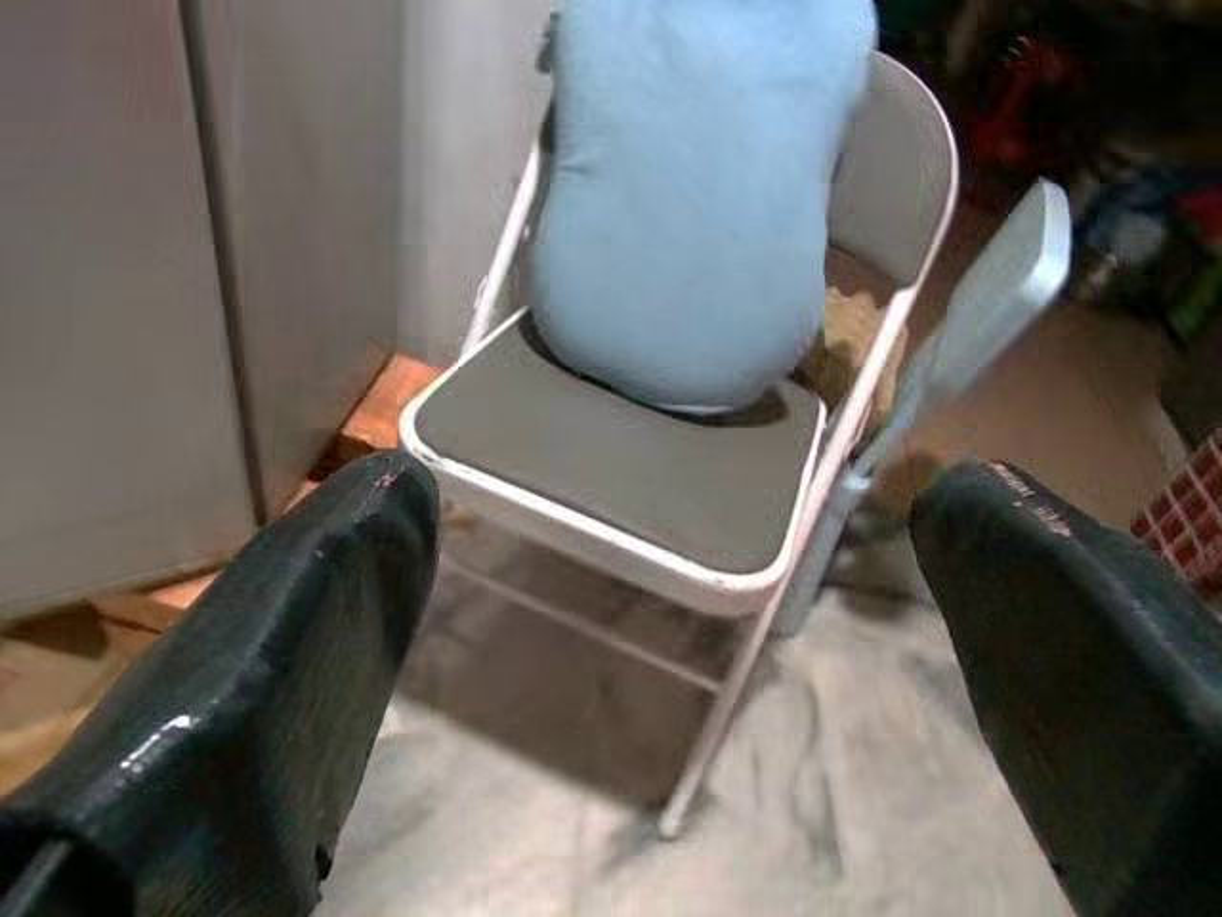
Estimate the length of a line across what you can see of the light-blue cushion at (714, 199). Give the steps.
Physical size ≈ 27.5 cm
Opposite edges: (550, 182), (826, 211)
Size in pixels = √((826 - 550)² + (211 - 182)²) = 278 px
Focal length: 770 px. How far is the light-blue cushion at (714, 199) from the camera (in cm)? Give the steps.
Distance = focal length × physical size / size in pixels = 770 × 27.5 / 278 = 76.2 cm
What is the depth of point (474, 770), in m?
0.891
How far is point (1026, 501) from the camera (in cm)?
8.4
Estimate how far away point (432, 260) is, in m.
1.067
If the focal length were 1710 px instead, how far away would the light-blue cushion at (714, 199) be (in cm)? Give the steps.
Distance = focal length × physical size / size in pixels = 1710 × 27.5 / 278 = 169.2 cm
